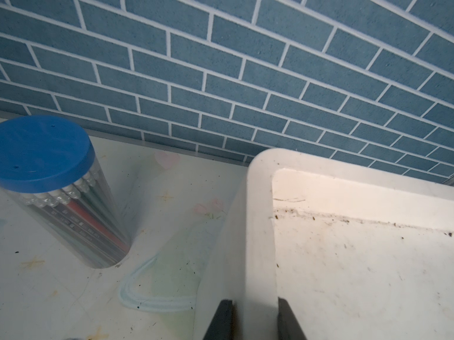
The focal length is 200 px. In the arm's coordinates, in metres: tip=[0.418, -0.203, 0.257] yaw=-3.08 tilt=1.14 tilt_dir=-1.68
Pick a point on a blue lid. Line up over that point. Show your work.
Blue lid: pixel (35, 153)
Spot straight below the gripper: (252, 301)
Offset right in the image ≈ -0.157 m
Offset up in the image ≈ 0.098 m
Image right, in the arm's axes = (cos(yaw), sin(yaw)) = (cos(-3.08), sin(-3.08)) = (-0.998, -0.062)
Image up, in the arm's axes = (-sin(yaw), cos(yaw)) = (0.062, -0.998)
Move = offset right × image right + offset up × image up = -0.157 × (-0.998, -0.062) + 0.098 × (0.062, -0.998) = (0.163, -0.088) m
New position = tip + move = (0.418, -0.203) + (0.163, -0.088) = (0.581, -0.291) m
Length of the move = √(0.163² + (-0.088)²) = 0.185 m
Lined up before the move (within 0.02 m)? 0.185 ≥ 0.02, so no
